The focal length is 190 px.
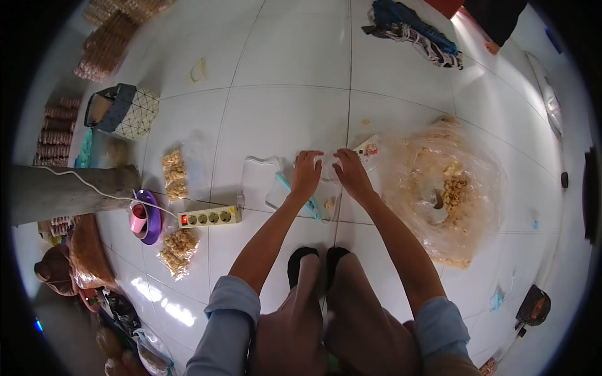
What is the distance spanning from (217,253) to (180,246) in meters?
0.13

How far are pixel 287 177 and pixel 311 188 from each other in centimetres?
13.8

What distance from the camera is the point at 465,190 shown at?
0.45m

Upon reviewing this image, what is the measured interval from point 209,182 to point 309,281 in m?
0.43

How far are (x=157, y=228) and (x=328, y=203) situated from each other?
0.63 m

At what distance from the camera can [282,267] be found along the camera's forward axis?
0.52 metres

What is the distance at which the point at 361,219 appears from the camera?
520 millimetres

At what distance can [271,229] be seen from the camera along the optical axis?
0.34 metres

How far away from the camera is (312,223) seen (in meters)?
0.53

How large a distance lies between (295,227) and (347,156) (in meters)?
0.24

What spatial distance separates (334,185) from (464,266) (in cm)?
55.8

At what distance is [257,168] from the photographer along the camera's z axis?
1.780ft

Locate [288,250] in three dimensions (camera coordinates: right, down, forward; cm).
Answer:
(-4.4, 15.7, 53.3)

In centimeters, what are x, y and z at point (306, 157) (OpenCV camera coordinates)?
(0.5, -8.9, 44.4)

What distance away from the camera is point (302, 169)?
16.65 inches

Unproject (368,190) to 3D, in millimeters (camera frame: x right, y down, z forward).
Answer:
(140, -12, 400)

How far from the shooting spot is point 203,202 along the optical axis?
1.848 feet

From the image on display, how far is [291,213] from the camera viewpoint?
0.37 meters
